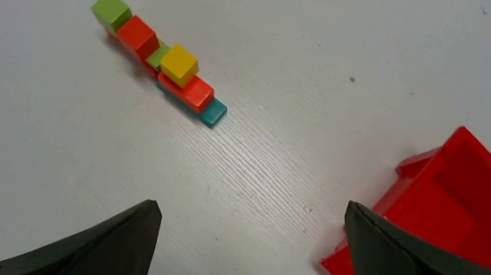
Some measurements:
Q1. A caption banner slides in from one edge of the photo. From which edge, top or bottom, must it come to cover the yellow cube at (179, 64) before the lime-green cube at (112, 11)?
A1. bottom

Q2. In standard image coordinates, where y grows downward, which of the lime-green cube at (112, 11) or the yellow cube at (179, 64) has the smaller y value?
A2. the lime-green cube

